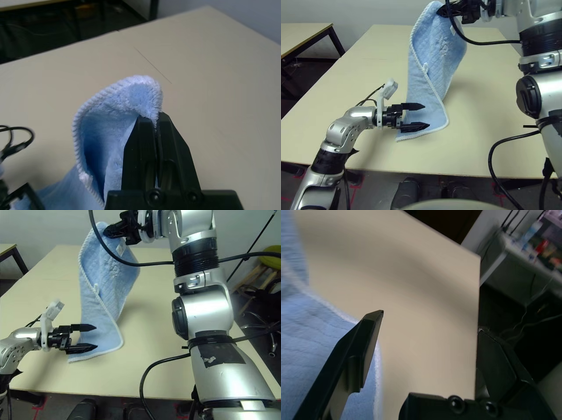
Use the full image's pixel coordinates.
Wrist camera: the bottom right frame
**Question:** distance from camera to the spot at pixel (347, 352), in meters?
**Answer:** approximately 0.075 meters

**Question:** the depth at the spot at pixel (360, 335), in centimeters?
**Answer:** approximately 8.6 centimeters

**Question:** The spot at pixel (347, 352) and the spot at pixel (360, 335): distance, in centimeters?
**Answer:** approximately 1.3 centimeters

